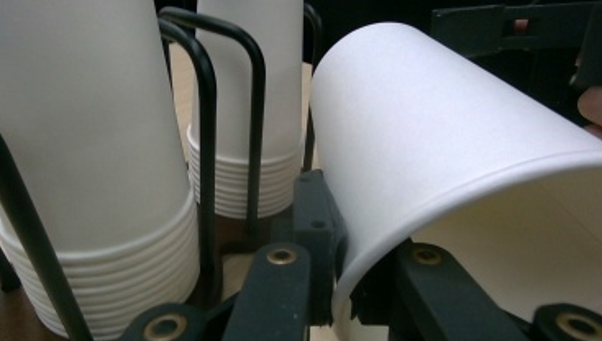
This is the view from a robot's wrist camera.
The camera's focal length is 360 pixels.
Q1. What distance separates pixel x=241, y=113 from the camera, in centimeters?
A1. Around 19.1 centimeters.

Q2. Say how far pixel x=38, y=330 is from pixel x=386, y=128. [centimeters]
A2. Around 17.0 centimeters.

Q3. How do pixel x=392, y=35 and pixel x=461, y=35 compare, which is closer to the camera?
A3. Pixel x=392, y=35.

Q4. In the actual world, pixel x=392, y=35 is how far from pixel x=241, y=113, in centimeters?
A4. Around 8.9 centimeters.

